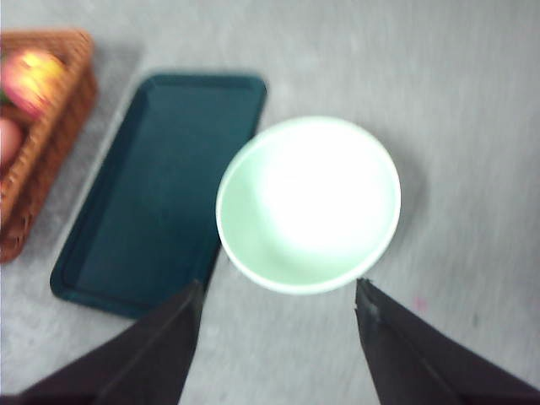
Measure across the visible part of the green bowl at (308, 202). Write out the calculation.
Real size ≈ 13.8 cm
Edge pixels: (215, 205), (401, 205)
Size in the image = 401 − 215 = 186 px
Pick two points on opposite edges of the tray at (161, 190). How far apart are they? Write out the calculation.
Real size ≈ 25.9 cm
Edge pixels: (118, 314), (194, 73)
Size in the image = √((194 − 118)² + (314 − 73)²) = 253 px
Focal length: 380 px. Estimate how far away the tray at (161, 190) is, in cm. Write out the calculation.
Distance from the camera = focal length × real size / size in the image = 380 × 25.9 / 253 = 38.9 cm
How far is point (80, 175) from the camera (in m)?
0.419
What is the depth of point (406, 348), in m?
0.084
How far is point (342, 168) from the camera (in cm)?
33.0
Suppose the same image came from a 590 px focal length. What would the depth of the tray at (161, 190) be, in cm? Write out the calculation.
Distance from the camera = focal length × real size / size in the image = 590 × 25.9 / 253 = 60.4 cm
